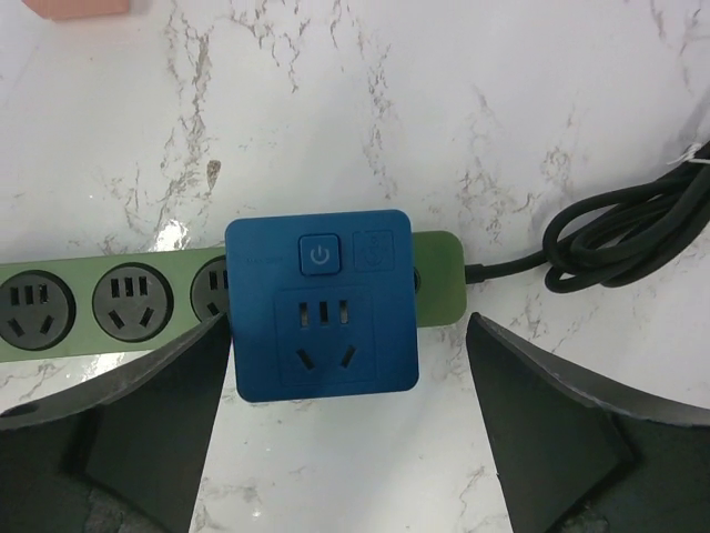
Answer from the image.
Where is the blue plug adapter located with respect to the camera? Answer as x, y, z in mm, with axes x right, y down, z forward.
-10, 12, 141

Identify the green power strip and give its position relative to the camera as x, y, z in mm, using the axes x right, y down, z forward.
-111, 16, 197

